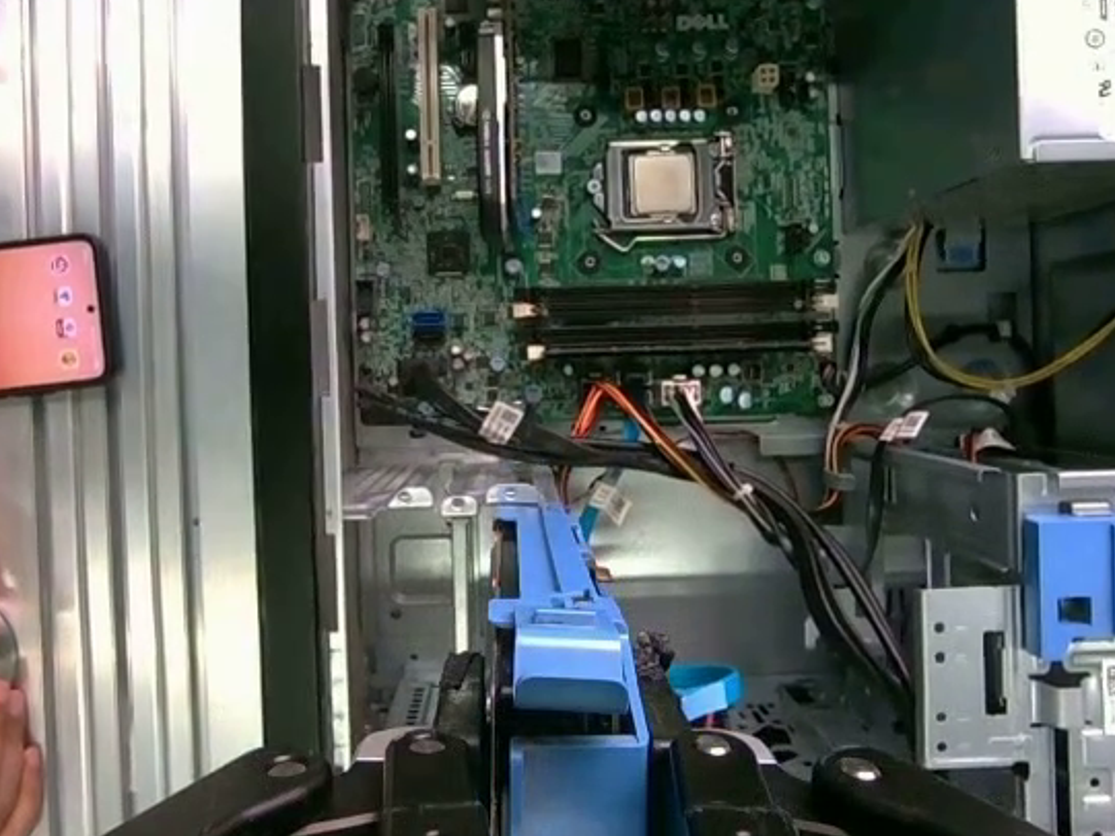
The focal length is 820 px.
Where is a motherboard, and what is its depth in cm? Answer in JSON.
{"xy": [594, 190], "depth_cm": 41.0}
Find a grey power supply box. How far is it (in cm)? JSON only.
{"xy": [1002, 21], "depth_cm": 27.9}
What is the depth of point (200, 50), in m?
0.432
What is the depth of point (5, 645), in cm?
43.4
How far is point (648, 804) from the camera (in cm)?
11.4
